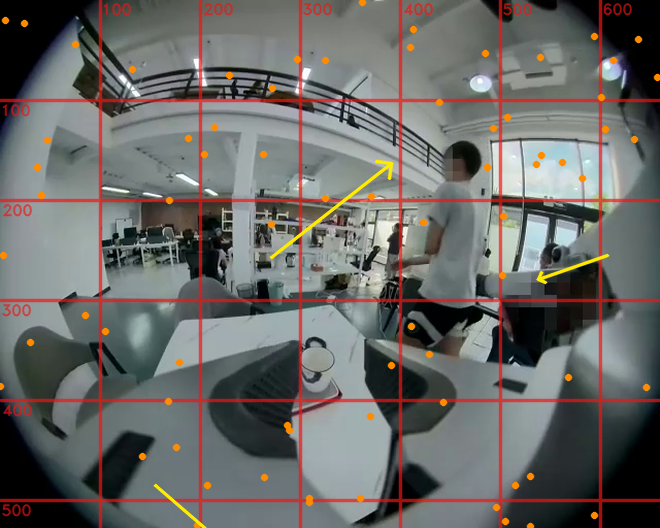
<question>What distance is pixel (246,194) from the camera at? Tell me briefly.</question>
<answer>Estimated at 1.82 m.</answer>
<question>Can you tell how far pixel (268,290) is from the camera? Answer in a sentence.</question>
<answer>I'd estimate 2.03 m.</answer>
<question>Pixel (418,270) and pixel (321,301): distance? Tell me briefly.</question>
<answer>Approximately 1.45 m.</answer>
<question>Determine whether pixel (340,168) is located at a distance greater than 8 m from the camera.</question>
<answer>no</answer>
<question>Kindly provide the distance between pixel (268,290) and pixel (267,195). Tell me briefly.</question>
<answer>Close to 1.39 m.</answer>
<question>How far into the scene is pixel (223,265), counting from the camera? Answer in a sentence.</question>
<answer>Its depth is about 2.29 m.</answer>
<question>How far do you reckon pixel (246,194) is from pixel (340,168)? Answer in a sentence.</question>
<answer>I'd say 2.37 m.</answer>
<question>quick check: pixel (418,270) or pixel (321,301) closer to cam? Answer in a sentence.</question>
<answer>It looks like pixel (418,270) is nearer.</answer>
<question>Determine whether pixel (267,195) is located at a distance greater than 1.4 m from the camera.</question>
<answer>yes</answer>
